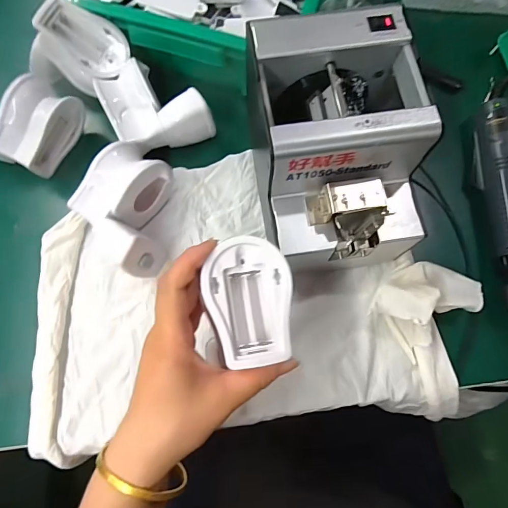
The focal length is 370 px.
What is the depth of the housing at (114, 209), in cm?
36.2
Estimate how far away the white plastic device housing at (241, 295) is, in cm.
26.1
